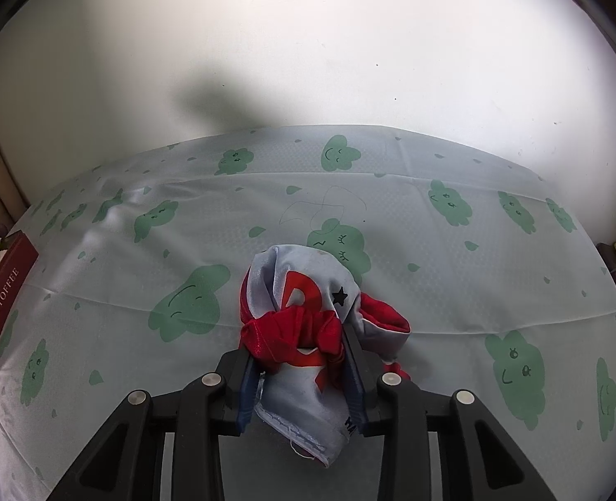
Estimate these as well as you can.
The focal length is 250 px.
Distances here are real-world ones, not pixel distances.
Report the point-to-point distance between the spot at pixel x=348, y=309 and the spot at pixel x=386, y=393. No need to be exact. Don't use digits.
Fifty-one millimetres
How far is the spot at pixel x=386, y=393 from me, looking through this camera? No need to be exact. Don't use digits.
Sixty-eight millimetres
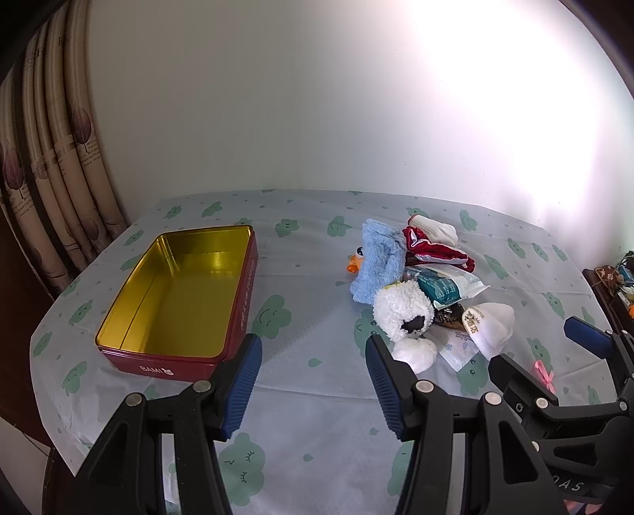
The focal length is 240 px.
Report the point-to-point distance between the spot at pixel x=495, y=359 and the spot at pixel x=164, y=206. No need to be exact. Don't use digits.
Seven hundred fifty-three millimetres
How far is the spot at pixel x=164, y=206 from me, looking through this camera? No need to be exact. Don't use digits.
Five hundred eighty-five millimetres
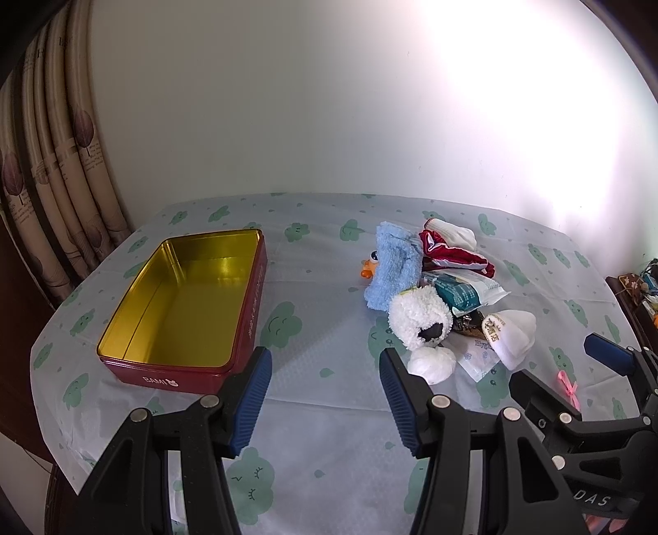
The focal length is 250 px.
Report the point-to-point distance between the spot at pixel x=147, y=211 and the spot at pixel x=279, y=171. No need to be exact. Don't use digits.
Five hundred three millimetres
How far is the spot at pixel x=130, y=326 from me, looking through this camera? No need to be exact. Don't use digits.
Two hundred fifty-five millimetres
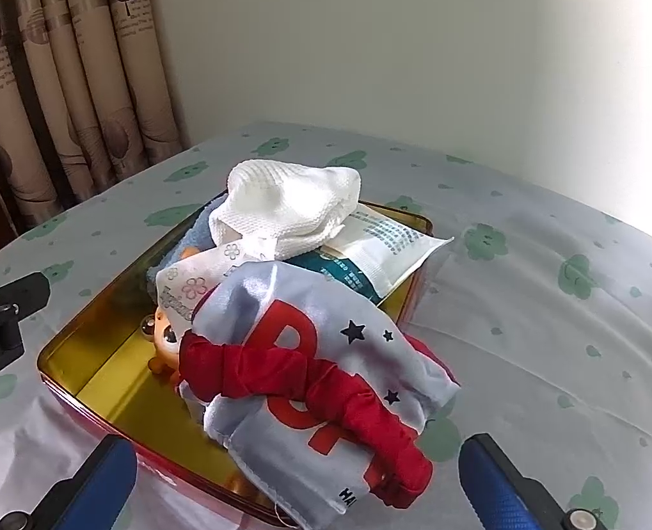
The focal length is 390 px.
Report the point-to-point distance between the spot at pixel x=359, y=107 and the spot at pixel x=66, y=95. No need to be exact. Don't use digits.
Five hundred sixty-five millimetres
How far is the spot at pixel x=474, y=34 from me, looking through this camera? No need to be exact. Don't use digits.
Three hundred ninety-two millimetres
